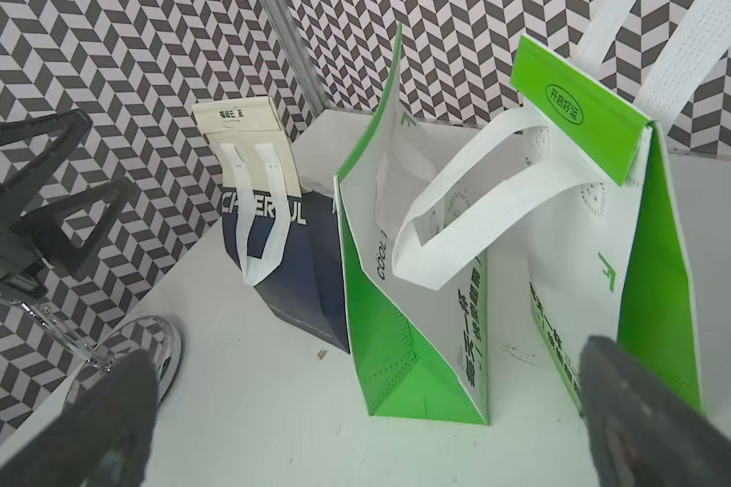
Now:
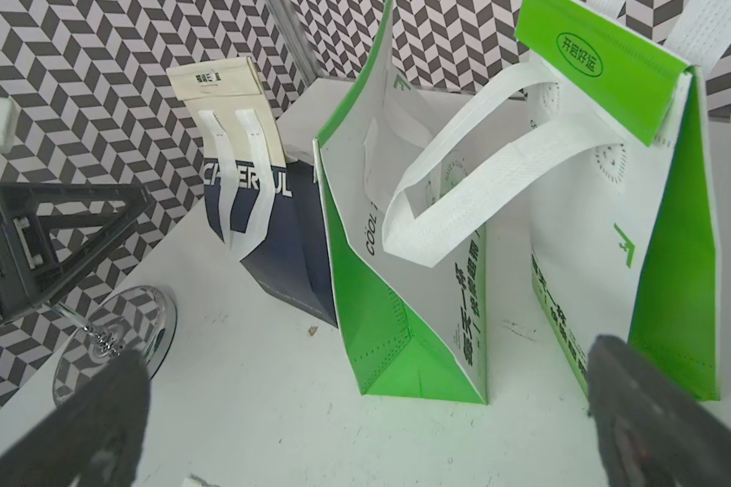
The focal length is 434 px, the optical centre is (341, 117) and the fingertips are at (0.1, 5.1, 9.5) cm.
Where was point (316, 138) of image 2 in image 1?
[335, 174]
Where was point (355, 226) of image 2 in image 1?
[367, 253]
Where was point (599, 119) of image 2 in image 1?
[582, 161]
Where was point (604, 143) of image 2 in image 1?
[587, 181]
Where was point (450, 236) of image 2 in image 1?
[453, 262]
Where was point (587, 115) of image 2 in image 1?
[572, 157]
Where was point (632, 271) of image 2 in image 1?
[614, 295]
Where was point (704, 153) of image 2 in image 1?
[669, 193]
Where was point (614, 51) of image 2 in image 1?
[591, 104]
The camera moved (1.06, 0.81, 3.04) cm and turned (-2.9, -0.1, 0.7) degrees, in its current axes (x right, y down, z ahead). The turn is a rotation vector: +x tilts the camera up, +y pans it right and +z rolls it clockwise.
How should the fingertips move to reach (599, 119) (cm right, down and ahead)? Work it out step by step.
In image 1: (582, 161)
Lens distortion: small, but non-square pixels can throw off triangulation
Depth by eye ≈ 20.2 cm
Right of the camera = (x - centre x) × depth / focal length = (599 - 341) × 20.2 / 434 = 12.0 cm
Down from the camera = (y - centre y) × depth / focal length = (119 - 117) × 20.2 / 434 = 0.1 cm
From the fingertips = (right, down, depth) - fingertips = (12.0, 0.1, 20.2) - (0.1, 5.1, 9.5) = (11.9, -5.0, 10.7) cm
Would closing now pinch that exact spot? no
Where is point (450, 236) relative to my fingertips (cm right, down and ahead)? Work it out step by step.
In image 1: (453, 262)
Lens distortion: small
Without the rotation = (453, 262) rotated by (2.9, 0.1, -0.7) degrees = (454, 237)
Parallax in x = 454 - 450 = 4 px, too small to triangulate
Depth by eye ≈ 21.5 cm
Right of the camera ≈ 5.3 cm
Down from the camera ≈ 5.5 cm
From the fingertips = (right, down, depth) - fingertips = (5.3, 5.5, 21.5) - (0.1, 5.1, 9.5) = (5.2, 0.4, 12.0) cm
Would closing now pinch that exact spot? no
